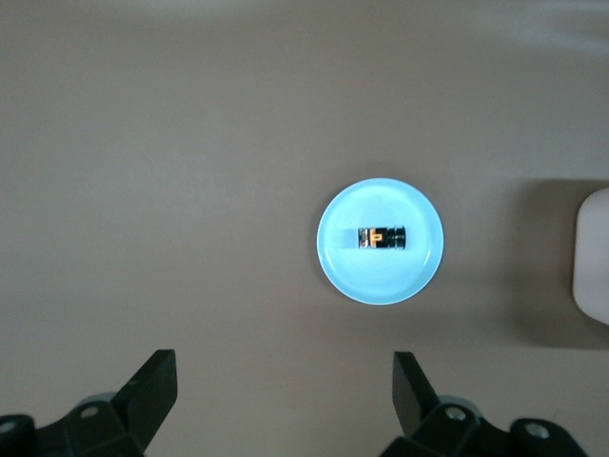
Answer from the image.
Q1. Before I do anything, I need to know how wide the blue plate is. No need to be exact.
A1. It measures about 186mm.

